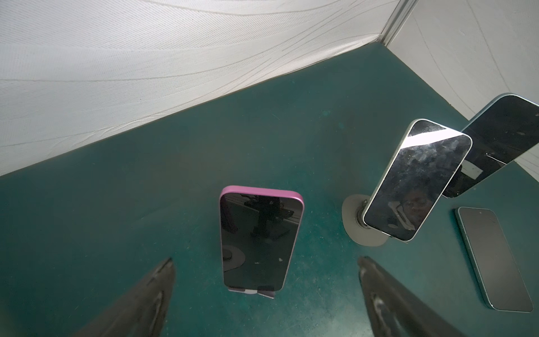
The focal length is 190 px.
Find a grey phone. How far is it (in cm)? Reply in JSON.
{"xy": [489, 232], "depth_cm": 33.0}
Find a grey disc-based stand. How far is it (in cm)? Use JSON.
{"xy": [365, 236], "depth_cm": 31.4}
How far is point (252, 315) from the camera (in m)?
0.257
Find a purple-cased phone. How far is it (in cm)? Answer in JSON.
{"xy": [261, 214], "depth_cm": 16.1}
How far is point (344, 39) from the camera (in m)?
0.506
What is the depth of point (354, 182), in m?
0.355
